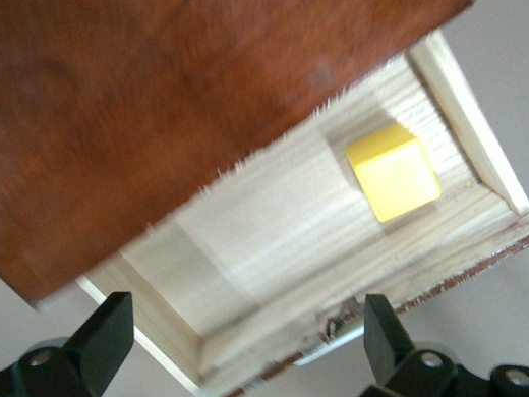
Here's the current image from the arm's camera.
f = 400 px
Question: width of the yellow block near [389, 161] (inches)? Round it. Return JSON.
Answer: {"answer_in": 2}

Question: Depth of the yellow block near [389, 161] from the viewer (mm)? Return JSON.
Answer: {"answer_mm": 277}

